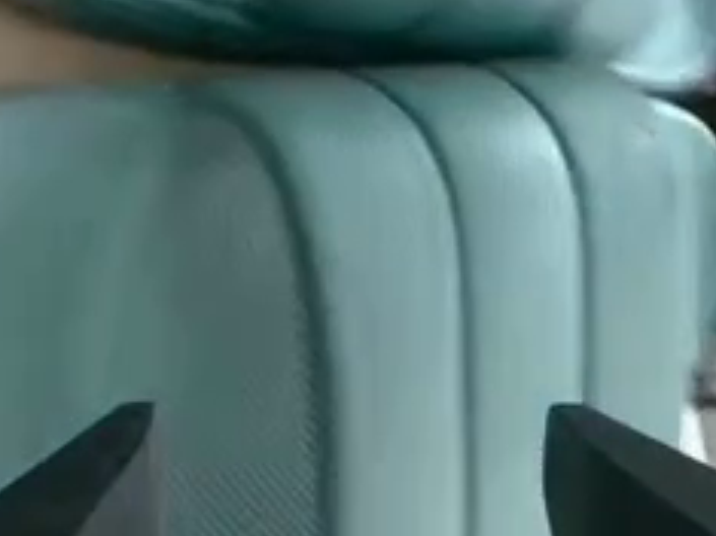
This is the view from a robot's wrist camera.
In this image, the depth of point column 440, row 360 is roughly 12.3 centimeters.
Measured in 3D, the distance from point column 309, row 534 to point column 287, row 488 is 0.7 centimeters.
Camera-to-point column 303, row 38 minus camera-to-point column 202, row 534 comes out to 2.1 centimeters.
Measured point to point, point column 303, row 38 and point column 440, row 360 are 4.6 centimeters apart.
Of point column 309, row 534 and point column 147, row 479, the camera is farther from point column 309, row 534.
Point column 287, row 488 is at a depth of 11.1 centimeters.
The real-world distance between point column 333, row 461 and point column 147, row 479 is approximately 2.6 centimeters.
